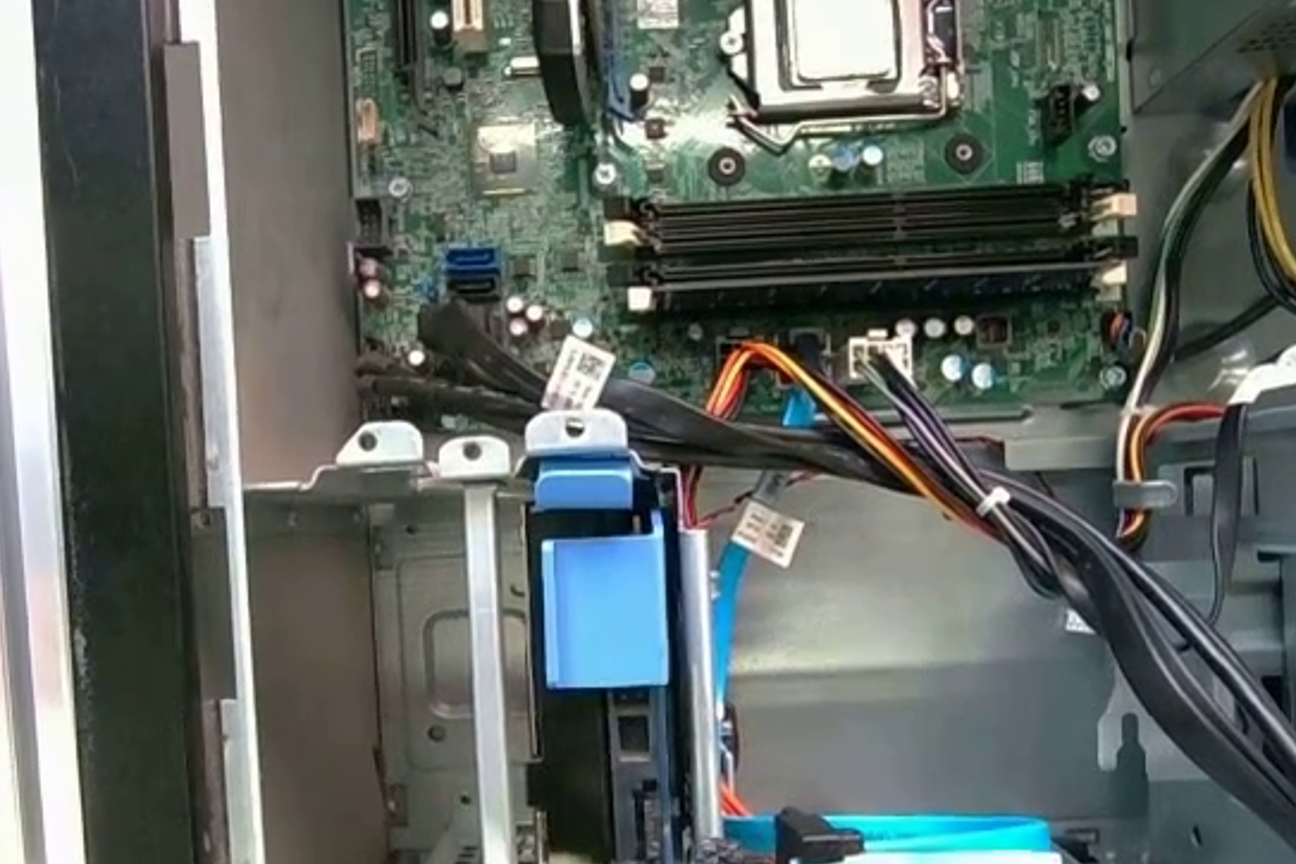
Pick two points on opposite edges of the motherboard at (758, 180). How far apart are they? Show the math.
Real size ≈ 24.4 cm
Edges: (352, 180), (1120, 180)
Apparent size = 1120 − 352 = 768 px
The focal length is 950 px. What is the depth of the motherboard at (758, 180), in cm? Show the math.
Depth = focal length × real size / apparent size = 950 × 24.4 / 768 = 30.2 cm
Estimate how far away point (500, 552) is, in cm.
17.1
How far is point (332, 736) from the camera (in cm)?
26.3
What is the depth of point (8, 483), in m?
0.328
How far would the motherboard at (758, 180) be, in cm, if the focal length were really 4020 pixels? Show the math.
Depth = focal length × real size / apparent size = 4020 × 24.4 / 768 = 127.7 cm
